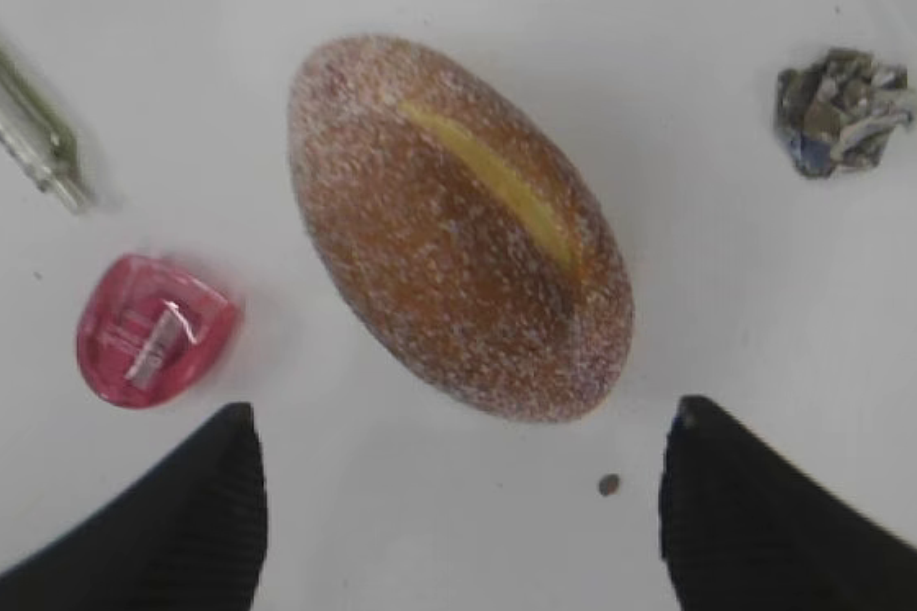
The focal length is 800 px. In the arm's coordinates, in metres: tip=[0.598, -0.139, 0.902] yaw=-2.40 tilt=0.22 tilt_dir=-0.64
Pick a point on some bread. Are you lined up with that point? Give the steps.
Bread: pixel (456, 228)
Spot straight below the gripper: (464, 319)
Offset right in the picture ≈ -0.002 m
Offset up in the picture ≈ 0.020 m
Picture right, in the arm's axes = (cos(yaw), sin(yaw)) = (cos(-2.40), sin(-2.40)) = (-0.737, -0.675)
Picture up, in the arm's axes = (-sin(yaw), cos(yaw)) = (0.675, -0.737)
Move = offset right × picture right + offset up × picture up = -0.002 × (-0.737, -0.675) + 0.020 × (0.675, -0.737) = (0.015, -0.013) m
New position = tip + move = (0.598, -0.139) + (0.015, -0.013) = (0.613, -0.152) m
Length of the move = √(0.015² + (-0.013)²) = 0.01985 m
Lined up (within 0.02 m)? 0.01985 < 0.02, so yes
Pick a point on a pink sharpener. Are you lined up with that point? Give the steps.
Pink sharpener: pixel (153, 331)
Spot straight below the gripper: (464, 319)
Offset right in the picture ≈ -0.087 m
Offset up in the picture ≈ -0.018 m
Picture right, in the arm's axes = (cos(yaw), sin(yaw)) = (cos(-2.40), sin(-2.40)) = (-0.737, -0.675)
Picture up, in the arm's axes = (-sin(yaw), cos(yaw)) = (0.675, -0.737)
Move = offset right × picture right + offset up × picture up = -0.087 × (-0.737, -0.675) + (-0.018) × (0.675, -0.737) = (0.052, 0.072) m
New position = tip + move = (0.598, -0.139) + (0.052, 0.072) = (0.650, -0.067) m
Length of the move = √(0.052² + 0.072²) = 0.089 m
Lined up (within 0.02 m)? 0.089 ≥ 0.02, so no
